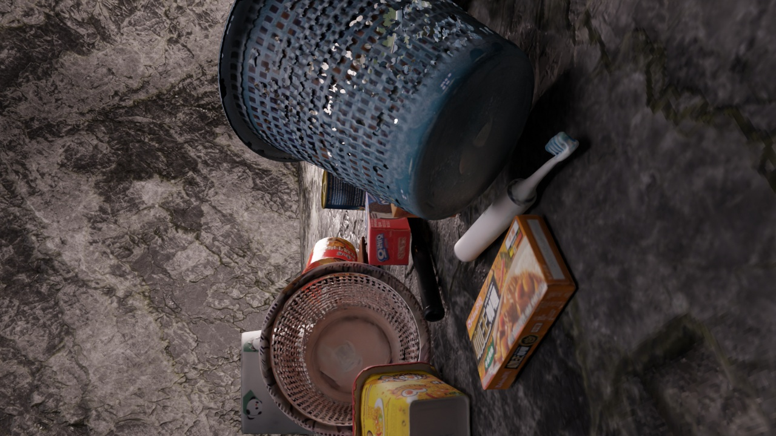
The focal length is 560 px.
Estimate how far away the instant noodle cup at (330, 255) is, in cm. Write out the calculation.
Edge pixels: (302, 271), (358, 259)
Real size ≈ 12.7 cm
Size in pixels = √((358 - 302)² + (271 - 259)²) = 57 px
Depth = focal length × real size / size in pixels = 560 × 12.7 / 57 = 124.8 cm
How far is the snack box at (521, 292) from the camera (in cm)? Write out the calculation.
Edge pixels: (552, 237), (482, 388)
Real size ≈ 14.1 cm
Size in pixels = √((552 - 482)² + (388 - 237)²) = 166 px
Depth = focal length × real size / size in pixels = 560 × 14.1 / 166 = 47.6 cm
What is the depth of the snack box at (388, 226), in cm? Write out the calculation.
Edge pixels: (377, 198), (379, 266)
Real size ≈ 10.0 cm
Size in pixels = √((379 - 377)² + (266 - 198)²) = 68 px
Depth = focal length × real size / size in pixels = 560 × 10.0 / 68 = 82.4 cm
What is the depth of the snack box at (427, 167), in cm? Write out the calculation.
Edge pixels: (444, 111), (443, 219)
Real size ≈ 12.2 cm
Size in pixels = √((444 - 443)² + (219 - 111)²) = 108 px
Depth = focal length × real size / size in pixels = 560 × 12.2 / 108 = 63.3 cm
